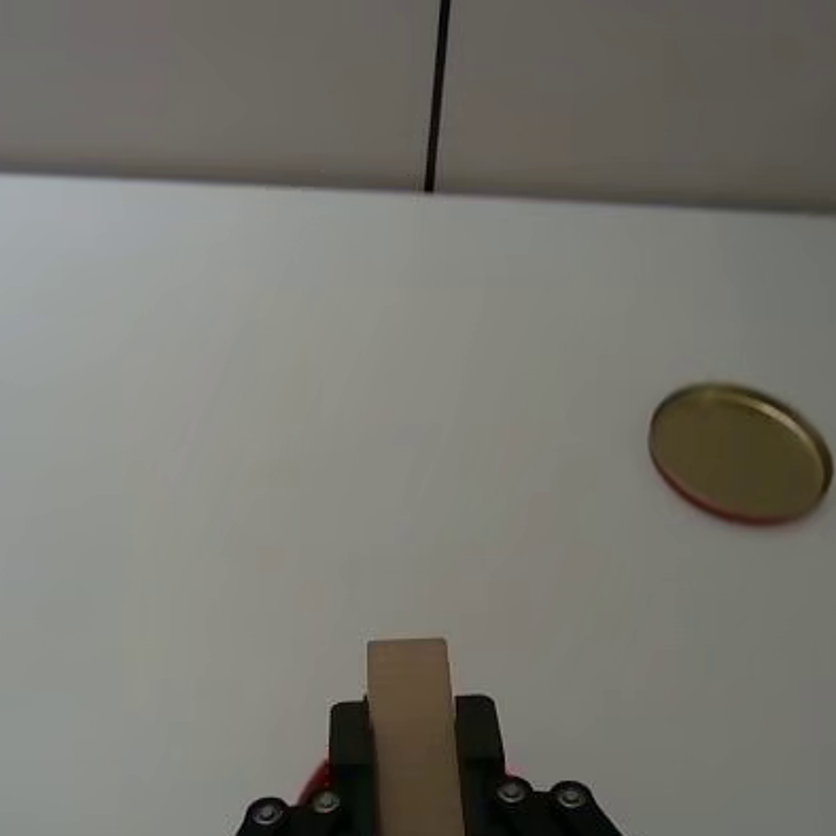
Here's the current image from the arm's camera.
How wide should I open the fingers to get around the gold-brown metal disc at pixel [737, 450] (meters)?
around 0.063m

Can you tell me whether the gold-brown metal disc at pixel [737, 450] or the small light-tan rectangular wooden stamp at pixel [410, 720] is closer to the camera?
the small light-tan rectangular wooden stamp

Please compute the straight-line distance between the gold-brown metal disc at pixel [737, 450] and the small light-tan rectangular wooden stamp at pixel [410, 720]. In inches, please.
around 7.2in

